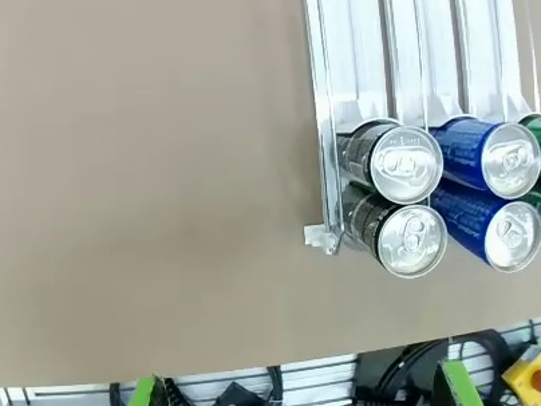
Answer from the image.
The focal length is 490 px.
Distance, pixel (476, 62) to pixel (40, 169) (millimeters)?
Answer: ~415 mm
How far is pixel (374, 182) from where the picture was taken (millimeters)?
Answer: ~311 mm
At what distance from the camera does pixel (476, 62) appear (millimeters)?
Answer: ~428 mm
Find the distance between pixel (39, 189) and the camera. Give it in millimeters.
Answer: ~402 mm
